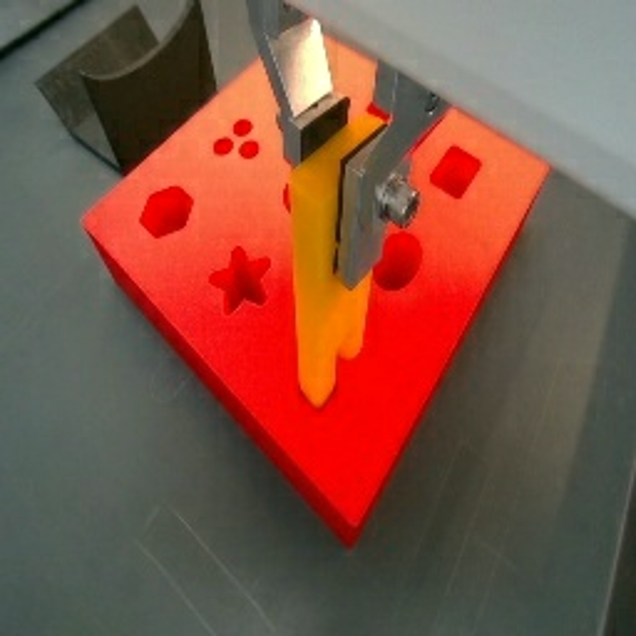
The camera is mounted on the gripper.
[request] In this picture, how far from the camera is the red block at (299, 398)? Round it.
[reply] Maybe 0.20 m.
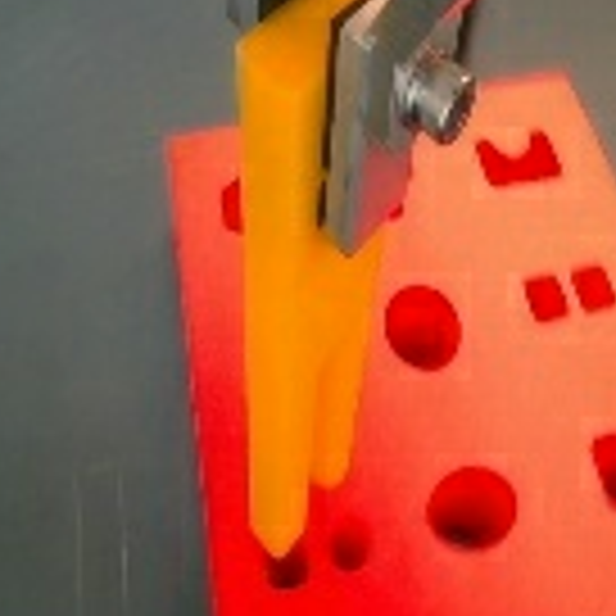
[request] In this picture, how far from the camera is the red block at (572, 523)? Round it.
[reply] Maybe 0.29 m.
